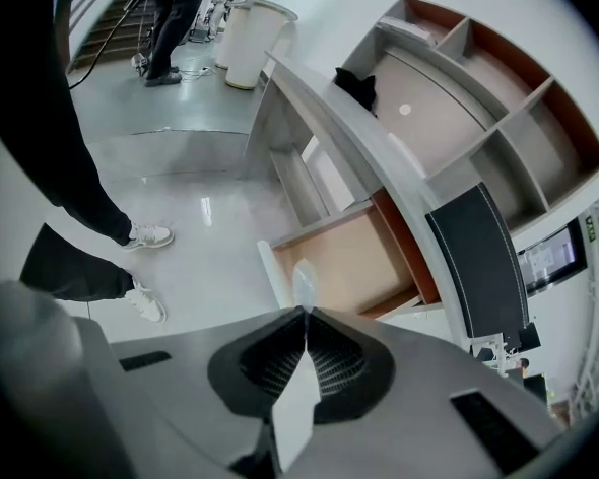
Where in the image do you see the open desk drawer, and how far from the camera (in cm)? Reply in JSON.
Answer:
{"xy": [349, 263], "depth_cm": 28.2}

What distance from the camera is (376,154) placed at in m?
0.197

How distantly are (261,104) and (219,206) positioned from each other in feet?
1.786

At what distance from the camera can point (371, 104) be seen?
0.491 meters

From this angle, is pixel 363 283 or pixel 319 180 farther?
pixel 319 180

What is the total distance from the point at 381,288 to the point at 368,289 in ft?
0.085

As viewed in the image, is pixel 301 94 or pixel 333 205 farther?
pixel 333 205

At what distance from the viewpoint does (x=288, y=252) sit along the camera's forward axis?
0.986ft

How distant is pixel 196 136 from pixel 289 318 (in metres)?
0.902

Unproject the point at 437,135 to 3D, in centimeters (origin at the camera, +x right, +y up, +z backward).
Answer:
(48.1, 36.7, -35.3)

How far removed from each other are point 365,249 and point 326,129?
0.839ft

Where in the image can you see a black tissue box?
(482, 254)

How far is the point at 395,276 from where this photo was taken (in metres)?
0.259

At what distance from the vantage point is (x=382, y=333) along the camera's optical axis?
6.5 cm

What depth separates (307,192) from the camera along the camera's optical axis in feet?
2.396

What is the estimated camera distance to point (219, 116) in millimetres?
668

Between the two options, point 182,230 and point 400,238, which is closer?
point 400,238

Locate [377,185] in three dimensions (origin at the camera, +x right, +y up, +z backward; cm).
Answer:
(12.6, 8.9, -22.3)

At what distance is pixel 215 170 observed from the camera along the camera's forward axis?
847 mm
